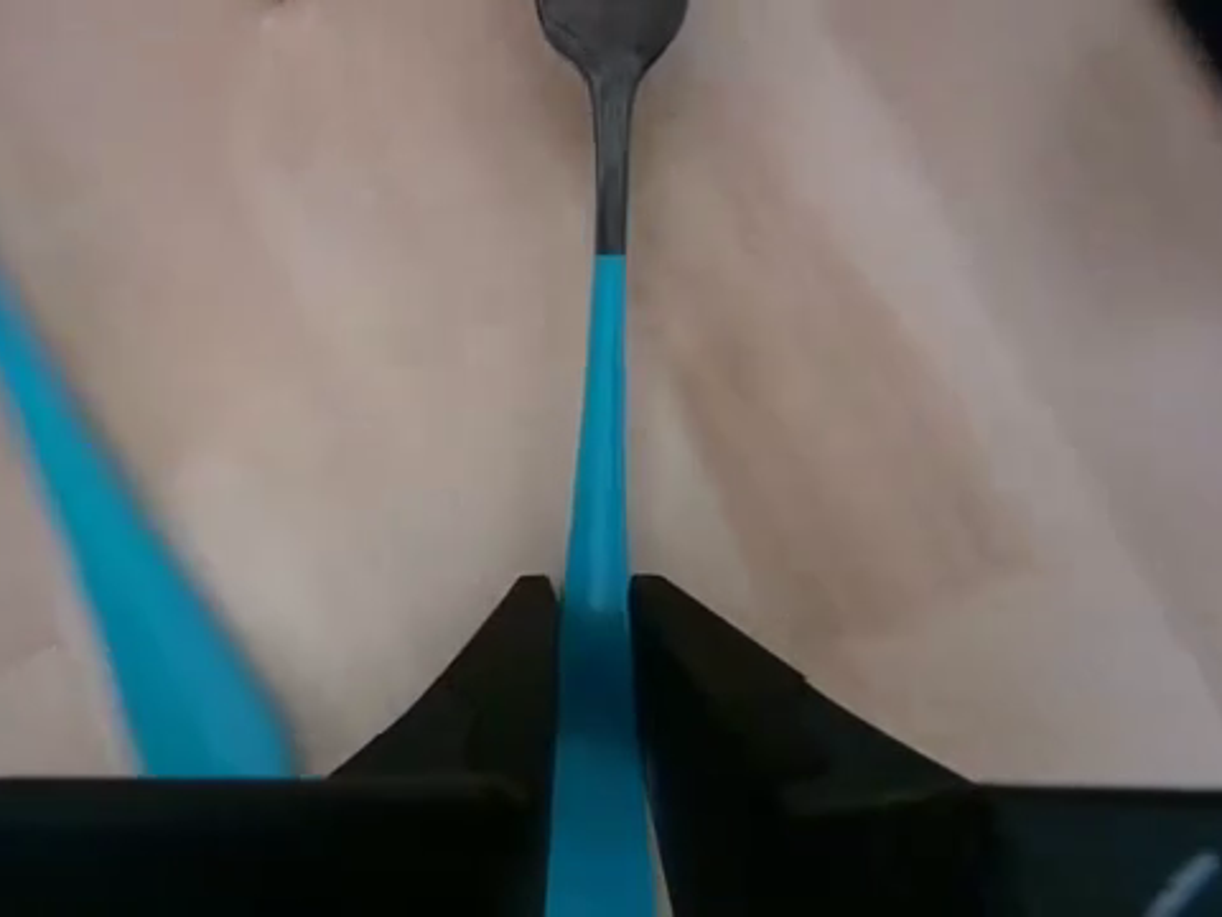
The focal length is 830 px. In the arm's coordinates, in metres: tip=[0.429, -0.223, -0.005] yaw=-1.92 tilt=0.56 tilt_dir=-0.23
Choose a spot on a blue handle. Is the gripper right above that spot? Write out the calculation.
Blue handle: pixel (202, 717)
Where the gripper would land: (587, 611)
Error right in the image ≈ -0.050 m
Error up in the image ≈ -0.014 m
Image right, in the arm's axes = (cos(yaw), sin(yaw)) = (cos(-1.92), sin(-1.92)) = (-0.342, -0.940)
Image up, in the arm's axes = (-sin(yaw), cos(yaw)) = (0.940, -0.342)
Move = error right × image right + error up × image up = -0.050 × (-0.342, -0.940) + (-0.014) × (0.940, -0.342) = (0.004, 0.052) m
Goal = tip + move = (0.429, -0.223) + (0.004, 0.052) = (0.433, -0.171) m
Length of the move = √(0.004² + 0.052²) = 0.052 m
Lined up (within 0.02 m)? 0.052 ≥ 0.02, so no
